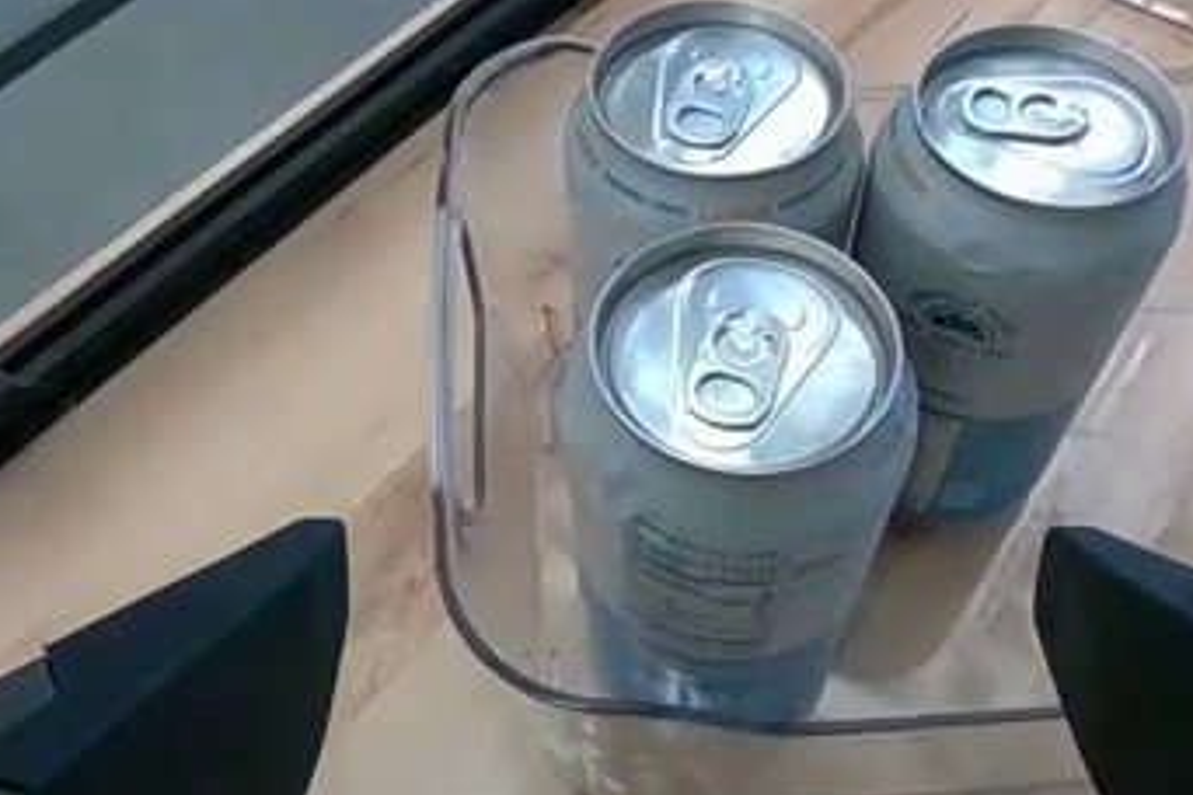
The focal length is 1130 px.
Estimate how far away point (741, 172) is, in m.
0.225
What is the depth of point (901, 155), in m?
0.230
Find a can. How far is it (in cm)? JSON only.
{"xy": [1027, 162], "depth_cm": 22.2}
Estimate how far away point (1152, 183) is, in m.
0.219
